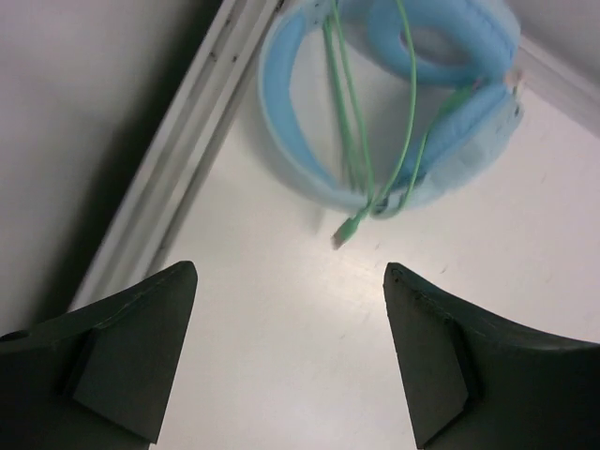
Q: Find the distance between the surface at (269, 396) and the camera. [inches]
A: 13.4 in
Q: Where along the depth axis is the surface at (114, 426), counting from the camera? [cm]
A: 8.7 cm
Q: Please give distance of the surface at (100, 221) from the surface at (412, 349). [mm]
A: 320 mm
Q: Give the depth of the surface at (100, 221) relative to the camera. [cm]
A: 33.9 cm
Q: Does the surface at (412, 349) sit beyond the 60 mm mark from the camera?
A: Yes
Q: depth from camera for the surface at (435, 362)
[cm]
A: 9.1 cm
